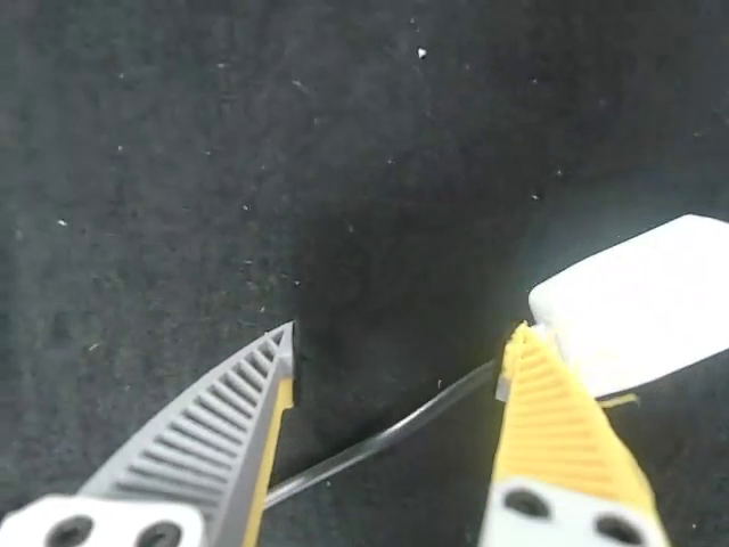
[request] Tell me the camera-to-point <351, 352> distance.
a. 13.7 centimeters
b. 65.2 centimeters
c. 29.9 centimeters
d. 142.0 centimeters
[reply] a. 13.7 centimeters
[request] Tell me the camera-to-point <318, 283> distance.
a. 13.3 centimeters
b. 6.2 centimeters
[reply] a. 13.3 centimeters
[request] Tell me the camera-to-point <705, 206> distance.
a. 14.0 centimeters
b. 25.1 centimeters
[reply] a. 14.0 centimeters
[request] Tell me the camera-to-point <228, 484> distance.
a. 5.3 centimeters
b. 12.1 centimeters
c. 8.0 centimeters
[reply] c. 8.0 centimeters
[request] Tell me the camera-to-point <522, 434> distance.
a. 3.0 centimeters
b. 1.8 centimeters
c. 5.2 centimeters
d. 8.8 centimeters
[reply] d. 8.8 centimeters
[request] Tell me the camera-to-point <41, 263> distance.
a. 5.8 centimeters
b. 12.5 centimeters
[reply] b. 12.5 centimeters
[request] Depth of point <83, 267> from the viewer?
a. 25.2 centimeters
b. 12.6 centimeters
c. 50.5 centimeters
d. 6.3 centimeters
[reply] b. 12.6 centimeters
